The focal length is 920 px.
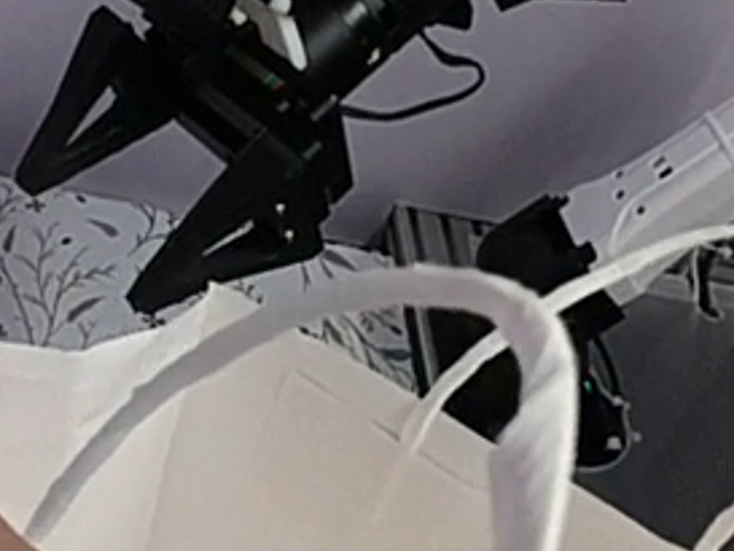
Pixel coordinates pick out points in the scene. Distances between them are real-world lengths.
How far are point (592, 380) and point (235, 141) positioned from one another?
1.246 feet

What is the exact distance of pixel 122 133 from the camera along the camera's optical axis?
1.266 ft

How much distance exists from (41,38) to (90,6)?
0.047m

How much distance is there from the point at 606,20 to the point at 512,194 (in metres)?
0.179

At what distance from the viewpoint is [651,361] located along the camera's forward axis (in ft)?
2.352

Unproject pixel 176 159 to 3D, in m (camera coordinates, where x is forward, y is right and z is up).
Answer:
(0.675, -0.144, 0.085)

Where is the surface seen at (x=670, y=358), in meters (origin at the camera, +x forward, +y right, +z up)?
(0.725, 0.248, -0.072)

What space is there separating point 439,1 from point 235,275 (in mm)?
149

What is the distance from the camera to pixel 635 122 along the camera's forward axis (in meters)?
0.756

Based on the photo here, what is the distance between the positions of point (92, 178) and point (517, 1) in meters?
0.404

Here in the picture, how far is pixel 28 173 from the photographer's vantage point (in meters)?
0.356

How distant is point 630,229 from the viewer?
1.654 feet

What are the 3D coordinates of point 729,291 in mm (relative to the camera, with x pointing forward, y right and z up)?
(835, 348, -21)

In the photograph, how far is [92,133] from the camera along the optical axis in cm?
37.8

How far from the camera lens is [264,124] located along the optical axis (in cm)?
33.0

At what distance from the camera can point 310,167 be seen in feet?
1.076

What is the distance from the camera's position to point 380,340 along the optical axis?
0.644m

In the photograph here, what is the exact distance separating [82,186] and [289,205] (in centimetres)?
38.5
